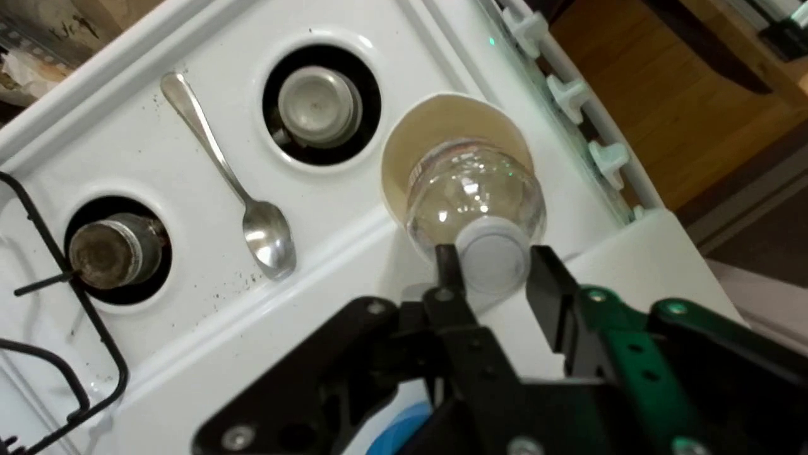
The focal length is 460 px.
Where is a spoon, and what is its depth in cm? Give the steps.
Pixel: (267, 234)
Edges: (178, 73), (289, 273)
Size in the image = √((289 − 178)² + (273 − 73)²) = 229 px
Actual size ≈ 19.5 cm
Distance from the camera = focal length × actual size / size in the image = 460 × 19.5 / 229 = 39.2 cm
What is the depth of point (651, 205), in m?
0.453
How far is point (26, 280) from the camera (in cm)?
43.1
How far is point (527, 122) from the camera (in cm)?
36.1
